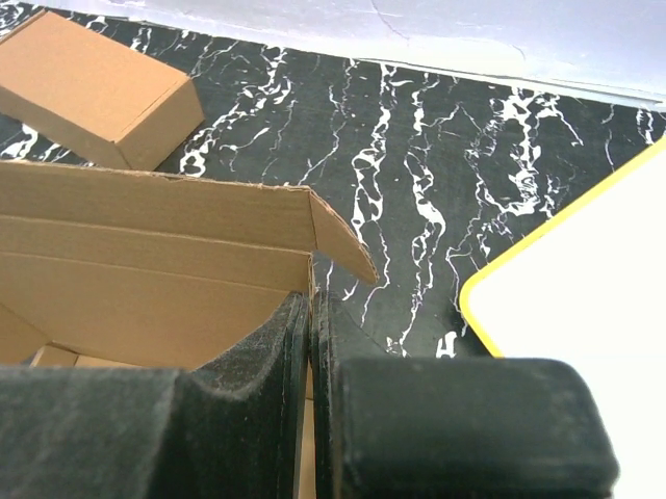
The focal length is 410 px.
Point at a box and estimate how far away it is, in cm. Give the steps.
Position in the image: (102, 99)
Endpoints: (69, 148), (118, 43)
Span in the image = √((118 - 69)² + (148 - 43)²) = 116 px
Real span ≈ 10.5 cm
Depth = focal length × real span / span in the image = 410 × 10.5 / 116 = 37.1 cm
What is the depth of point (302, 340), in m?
0.107
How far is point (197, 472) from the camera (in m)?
0.042
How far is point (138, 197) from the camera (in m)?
0.147
